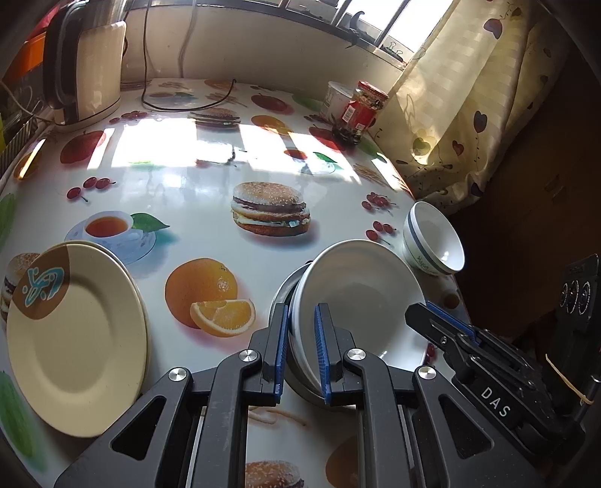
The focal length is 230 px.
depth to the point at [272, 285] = 21.3cm.
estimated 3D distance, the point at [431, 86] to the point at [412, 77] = 5.7cm.
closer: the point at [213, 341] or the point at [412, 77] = The point at [213, 341].
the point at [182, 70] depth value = 37.3cm.
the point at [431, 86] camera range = 40.0cm.
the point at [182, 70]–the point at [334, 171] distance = 45.8cm.
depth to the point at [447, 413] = 4.7cm.
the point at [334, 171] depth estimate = 35.4cm.
